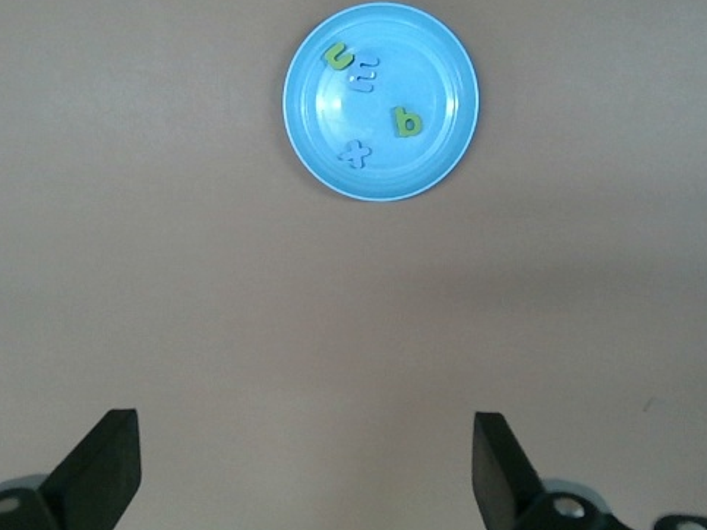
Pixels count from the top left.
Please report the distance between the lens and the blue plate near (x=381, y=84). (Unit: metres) The depth is 0.597 metres.
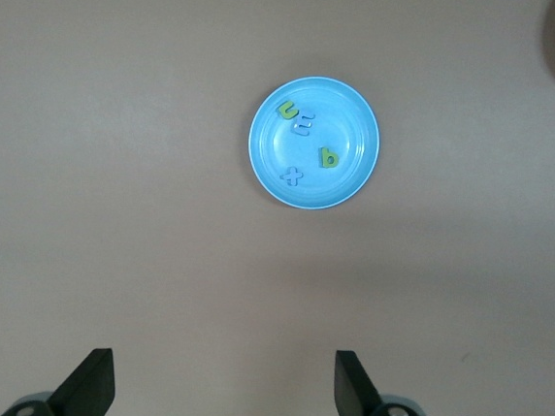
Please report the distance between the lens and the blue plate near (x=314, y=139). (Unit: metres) The depth is 0.596 metres.
